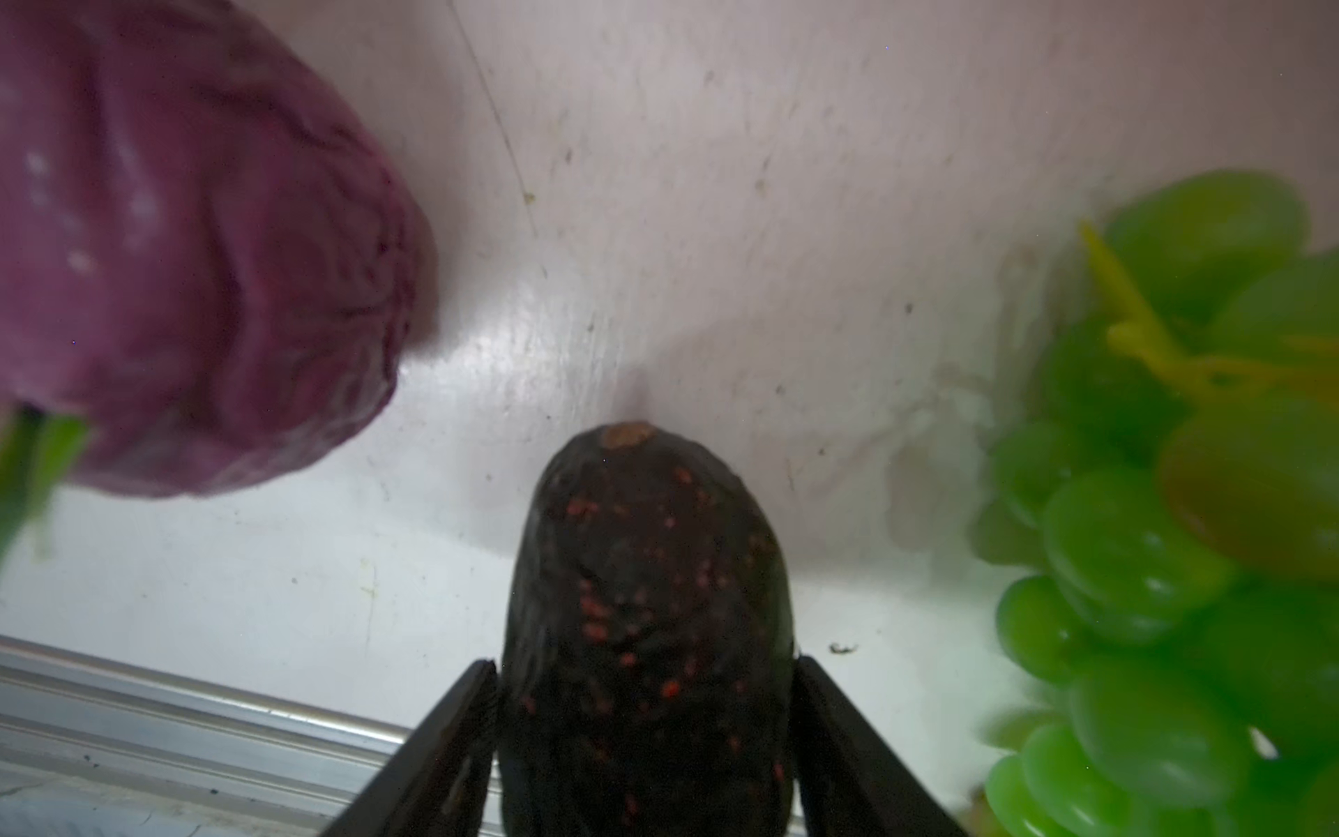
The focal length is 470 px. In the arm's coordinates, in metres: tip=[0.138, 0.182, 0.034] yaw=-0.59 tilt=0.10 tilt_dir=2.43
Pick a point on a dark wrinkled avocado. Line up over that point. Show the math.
Dark wrinkled avocado: at (648, 658)
Spot straight below the gripper: (649, 583)
Gap right in the image ≈ 0.003 m
Gap up in the image ≈ 0.031 m, ignoring height (the point only appears below the landing spot because of the viewpoint)
Image right, in the arm's axes = (cos(yaw), sin(yaw)) = (cos(-0.59), sin(-0.59)) = (0.831, -0.556)
Image up, in the arm's axes = (-sin(yaw), cos(yaw)) = (0.556, 0.831)
Move = gap right × image right + gap up × image up = 0.003 × (0.831, -0.556) + 0.031 × (0.556, 0.831) = (0.020, 0.024) m
New position = tip + move = (0.138, 0.182) + (0.020, 0.024) = (0.158, 0.206) m
Distance to move = √(0.020² + 0.024²) = 0.031 m
Lined up before moving (within 0.02 m)? 0.031 ≥ 0.02, so no
